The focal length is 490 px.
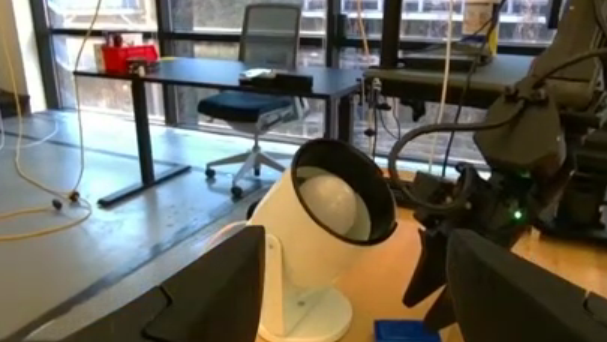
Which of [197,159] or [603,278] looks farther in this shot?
[197,159]

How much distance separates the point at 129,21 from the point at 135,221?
7.318 ft

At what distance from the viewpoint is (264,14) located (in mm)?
3163

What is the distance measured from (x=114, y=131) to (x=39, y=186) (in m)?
1.243

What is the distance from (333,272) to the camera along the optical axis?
0.437 m

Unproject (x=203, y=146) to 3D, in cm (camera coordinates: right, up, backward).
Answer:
(-80.0, 19.9, -388.2)

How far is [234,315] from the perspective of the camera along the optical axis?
0.264 ft

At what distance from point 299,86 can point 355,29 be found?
1.570m

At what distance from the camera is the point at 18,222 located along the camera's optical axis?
2.648m

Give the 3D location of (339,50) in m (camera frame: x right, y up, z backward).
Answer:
(0.265, 0.890, -3.564)

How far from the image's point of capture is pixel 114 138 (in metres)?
4.067

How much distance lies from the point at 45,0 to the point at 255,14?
2480 millimetres

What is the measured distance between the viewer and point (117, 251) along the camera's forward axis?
92.99 inches

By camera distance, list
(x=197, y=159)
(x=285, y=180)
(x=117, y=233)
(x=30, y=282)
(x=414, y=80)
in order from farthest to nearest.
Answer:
1. (x=197, y=159)
2. (x=117, y=233)
3. (x=30, y=282)
4. (x=414, y=80)
5. (x=285, y=180)

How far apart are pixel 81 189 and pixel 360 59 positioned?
208.2cm

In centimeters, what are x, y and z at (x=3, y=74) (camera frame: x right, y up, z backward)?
(-285.0, 92.1, -460.4)

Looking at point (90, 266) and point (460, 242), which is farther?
point (90, 266)

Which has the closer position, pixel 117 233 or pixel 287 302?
pixel 287 302

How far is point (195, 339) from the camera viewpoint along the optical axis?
0.063m

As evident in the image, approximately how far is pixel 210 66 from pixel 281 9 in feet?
2.456

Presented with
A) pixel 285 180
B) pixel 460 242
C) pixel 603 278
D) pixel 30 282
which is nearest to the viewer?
pixel 460 242

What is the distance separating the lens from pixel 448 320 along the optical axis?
1.429 ft

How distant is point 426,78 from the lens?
1.152 metres
